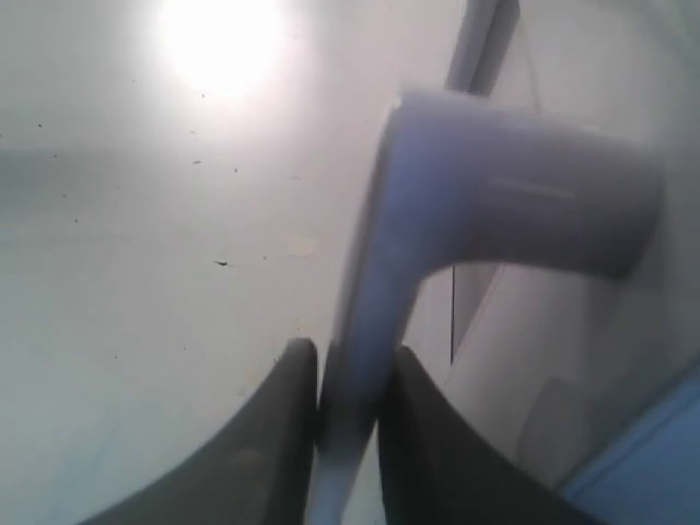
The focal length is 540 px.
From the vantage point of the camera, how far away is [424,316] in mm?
341

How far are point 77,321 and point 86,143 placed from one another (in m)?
0.18

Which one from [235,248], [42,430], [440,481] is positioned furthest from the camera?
[235,248]

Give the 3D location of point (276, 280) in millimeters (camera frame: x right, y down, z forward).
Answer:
(-47, 27, 351)

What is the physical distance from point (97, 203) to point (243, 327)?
150 millimetres

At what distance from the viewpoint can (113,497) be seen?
0.25 metres

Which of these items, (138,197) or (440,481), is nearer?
(440,481)

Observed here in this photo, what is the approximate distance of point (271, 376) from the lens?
9.7 cm

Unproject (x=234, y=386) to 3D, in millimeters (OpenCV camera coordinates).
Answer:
(-62, 80, 293)

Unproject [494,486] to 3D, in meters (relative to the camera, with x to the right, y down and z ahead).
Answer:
(0.018, 0.031, 0.068)

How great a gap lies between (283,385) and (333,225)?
0.30m

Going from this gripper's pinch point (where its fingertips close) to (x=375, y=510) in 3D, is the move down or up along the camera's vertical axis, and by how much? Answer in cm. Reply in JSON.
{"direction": "down", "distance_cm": 9.5}

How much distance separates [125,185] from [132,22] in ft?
0.94

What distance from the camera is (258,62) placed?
563 millimetres

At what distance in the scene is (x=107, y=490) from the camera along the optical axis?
0.25 m

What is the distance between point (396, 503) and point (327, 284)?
0.870 feet

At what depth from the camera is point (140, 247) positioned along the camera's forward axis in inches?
14.07

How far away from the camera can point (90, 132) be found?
44.0 cm

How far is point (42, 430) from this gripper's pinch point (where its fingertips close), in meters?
0.22

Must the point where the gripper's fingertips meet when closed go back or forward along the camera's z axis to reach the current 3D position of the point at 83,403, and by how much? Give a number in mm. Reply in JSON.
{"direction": "forward", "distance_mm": 157}

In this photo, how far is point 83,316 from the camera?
314 mm

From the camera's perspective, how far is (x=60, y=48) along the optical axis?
0.53 meters

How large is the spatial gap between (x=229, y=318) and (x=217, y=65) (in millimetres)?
323

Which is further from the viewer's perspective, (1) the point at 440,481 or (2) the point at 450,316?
(2) the point at 450,316

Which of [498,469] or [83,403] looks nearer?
[498,469]

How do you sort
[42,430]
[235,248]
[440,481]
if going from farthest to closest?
[235,248] > [42,430] > [440,481]

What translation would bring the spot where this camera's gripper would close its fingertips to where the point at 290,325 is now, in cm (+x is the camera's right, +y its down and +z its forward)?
(-3.5, 2.0, 20.6)
